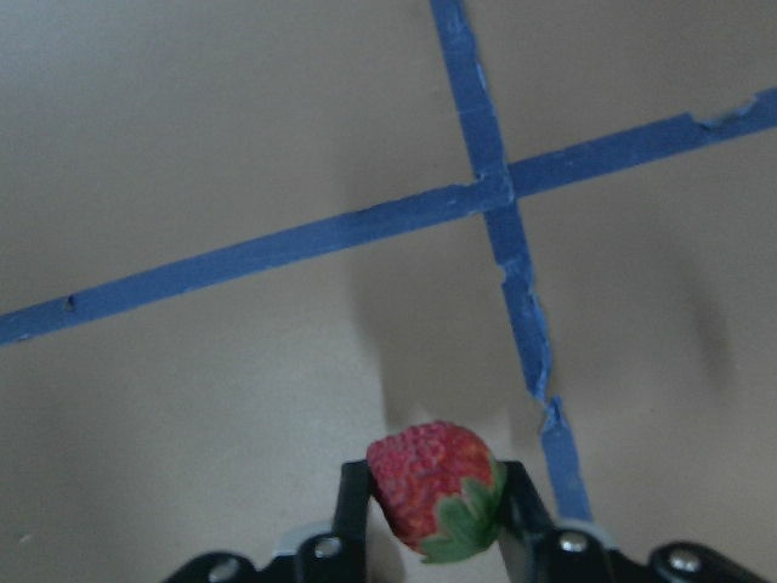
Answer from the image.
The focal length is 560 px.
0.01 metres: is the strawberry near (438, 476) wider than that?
Yes.
